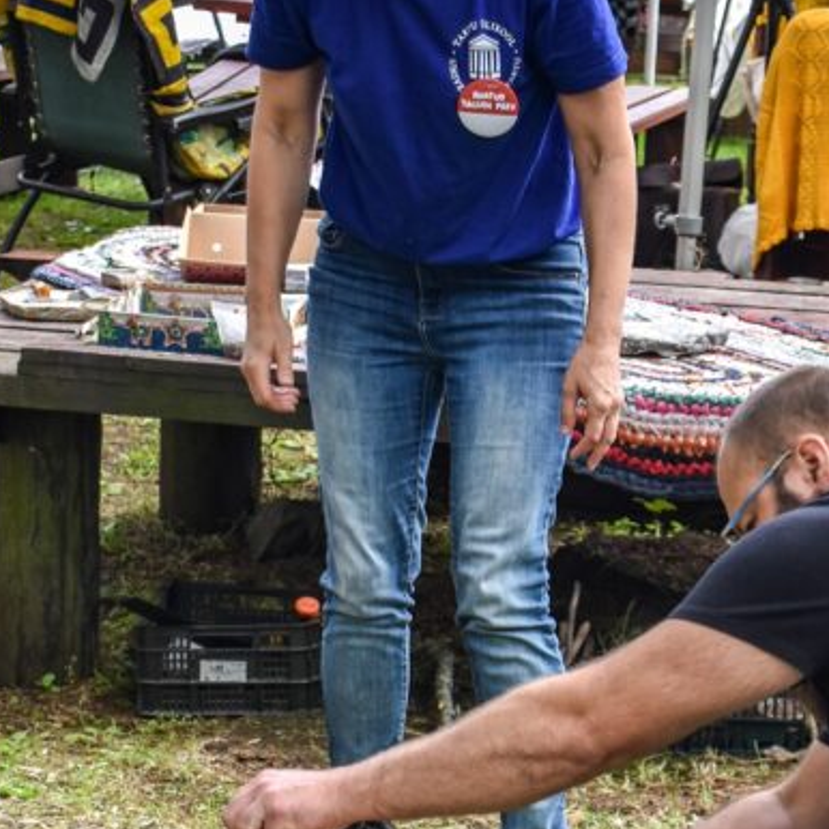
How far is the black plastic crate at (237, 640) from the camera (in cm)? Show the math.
Opposite edges: (130, 648), (320, 648)
Actual size ≈ 38.9 cm
Apparent size = 320 − 130 = 190 px
Focal length ≈ 2650 px
Distance = focal length × actual size ÷ apparent size = 2650 × 38.9 ÷ 190 = 542.6 cm
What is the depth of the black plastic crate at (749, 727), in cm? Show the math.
Opposite edges: (678, 753), (803, 700)
Actual size ≈ 27.7 cm
Apparent size = √((803 − 678)² + (753 − 700)²) = 136 px
Distance = focal length × actual size ÷ apparent size = 2650 × 27.7 ÷ 136 = 539.7 cm
